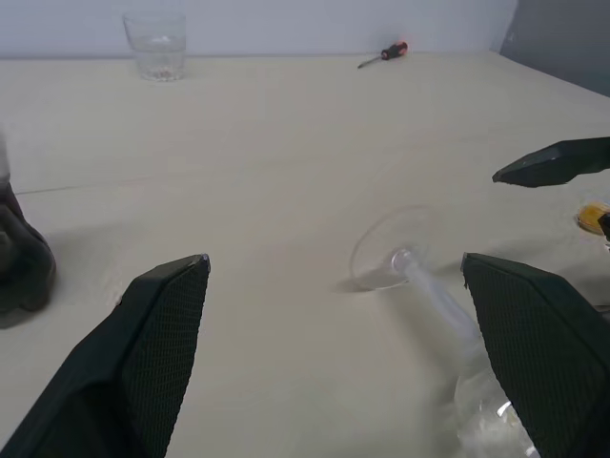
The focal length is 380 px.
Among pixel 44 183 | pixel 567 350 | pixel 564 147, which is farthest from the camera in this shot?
pixel 44 183

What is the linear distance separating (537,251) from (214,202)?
0.274 metres

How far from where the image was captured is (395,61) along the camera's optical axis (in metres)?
0.728

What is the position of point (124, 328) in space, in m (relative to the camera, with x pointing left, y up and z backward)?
(0.031, -0.017, -0.064)

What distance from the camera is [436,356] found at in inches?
8.89

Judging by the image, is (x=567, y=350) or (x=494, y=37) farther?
(x=494, y=37)

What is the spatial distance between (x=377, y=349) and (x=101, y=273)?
0.186 metres

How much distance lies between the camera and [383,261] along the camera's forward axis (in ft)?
0.922

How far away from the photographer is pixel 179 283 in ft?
0.269

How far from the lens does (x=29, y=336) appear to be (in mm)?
210

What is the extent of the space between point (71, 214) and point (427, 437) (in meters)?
0.291

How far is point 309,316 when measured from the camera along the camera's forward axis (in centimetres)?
23.9

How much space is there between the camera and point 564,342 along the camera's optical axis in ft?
0.211

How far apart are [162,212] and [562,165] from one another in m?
0.277

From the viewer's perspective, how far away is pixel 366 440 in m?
0.184

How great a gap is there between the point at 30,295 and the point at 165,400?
0.191 meters

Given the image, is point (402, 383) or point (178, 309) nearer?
point (178, 309)

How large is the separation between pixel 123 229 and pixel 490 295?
0.268m

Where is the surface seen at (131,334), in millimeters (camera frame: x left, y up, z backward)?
(29, -17, -63)

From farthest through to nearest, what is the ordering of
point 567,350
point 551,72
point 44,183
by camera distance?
point 551,72 → point 44,183 → point 567,350

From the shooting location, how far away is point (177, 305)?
0.262 feet

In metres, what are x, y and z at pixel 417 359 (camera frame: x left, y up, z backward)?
(-0.067, -0.075, -0.223)

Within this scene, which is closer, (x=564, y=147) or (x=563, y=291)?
(x=563, y=291)
